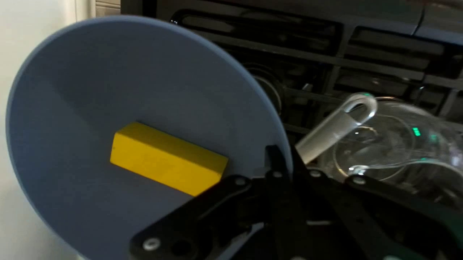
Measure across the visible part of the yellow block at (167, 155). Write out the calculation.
Actual size ≈ 3.8 cm
Endpoints: (157, 181), (175, 137)
Size in pixels = √((175 − 157)² + (181 − 137)²) = 48 px
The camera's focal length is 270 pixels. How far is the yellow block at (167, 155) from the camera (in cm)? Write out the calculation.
Distance = focal length × actual size ÷ size in pixels = 270 × 3.8 ÷ 48 = 21.4 cm
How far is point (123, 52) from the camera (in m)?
0.153
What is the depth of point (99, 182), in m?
0.213
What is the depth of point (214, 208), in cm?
10.1
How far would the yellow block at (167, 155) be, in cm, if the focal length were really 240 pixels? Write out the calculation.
Distance = focal length × actual size ÷ size in pixels = 240 × 3.8 ÷ 48 = 19.0 cm
